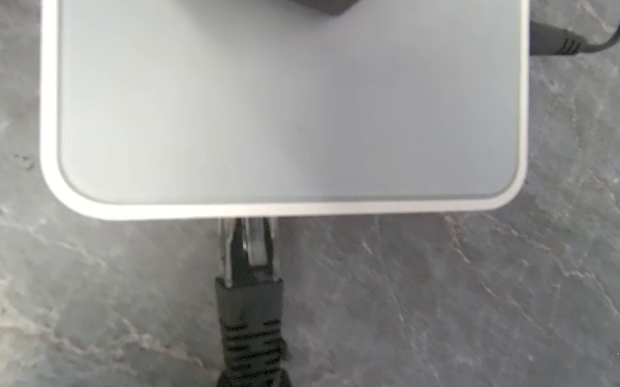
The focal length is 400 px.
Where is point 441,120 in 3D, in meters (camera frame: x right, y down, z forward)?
(0.028, -0.016, 0.094)

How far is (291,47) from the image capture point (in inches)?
3.04

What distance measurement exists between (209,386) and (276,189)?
0.051 m

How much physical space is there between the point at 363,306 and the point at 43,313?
7.8 cm

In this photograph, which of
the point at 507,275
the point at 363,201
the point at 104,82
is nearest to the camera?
the point at 104,82

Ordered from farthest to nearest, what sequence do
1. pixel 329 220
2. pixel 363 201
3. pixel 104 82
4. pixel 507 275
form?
pixel 507 275, pixel 329 220, pixel 363 201, pixel 104 82

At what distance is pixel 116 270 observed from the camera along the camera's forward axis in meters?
0.086

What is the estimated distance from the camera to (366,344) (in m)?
0.114

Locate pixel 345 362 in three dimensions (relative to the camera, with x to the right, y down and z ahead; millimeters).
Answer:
(8, 42, 112)

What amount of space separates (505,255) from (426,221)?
1.20 inches

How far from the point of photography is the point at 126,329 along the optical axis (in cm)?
8.7

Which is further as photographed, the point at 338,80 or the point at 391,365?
the point at 391,365

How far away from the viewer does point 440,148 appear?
0.094 meters

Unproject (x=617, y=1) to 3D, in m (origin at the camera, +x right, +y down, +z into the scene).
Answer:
(0.100, -0.061, 0.146)

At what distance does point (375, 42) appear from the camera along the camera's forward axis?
8.5cm

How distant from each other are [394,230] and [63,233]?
3.29 inches

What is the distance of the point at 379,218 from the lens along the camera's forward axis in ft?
0.372

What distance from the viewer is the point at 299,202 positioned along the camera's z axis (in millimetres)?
80

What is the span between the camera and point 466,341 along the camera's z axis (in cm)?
12.8

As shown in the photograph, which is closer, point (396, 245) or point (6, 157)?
point (6, 157)

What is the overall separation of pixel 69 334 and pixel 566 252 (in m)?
0.146

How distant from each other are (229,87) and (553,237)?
117mm

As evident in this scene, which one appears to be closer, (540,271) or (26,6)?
(26,6)
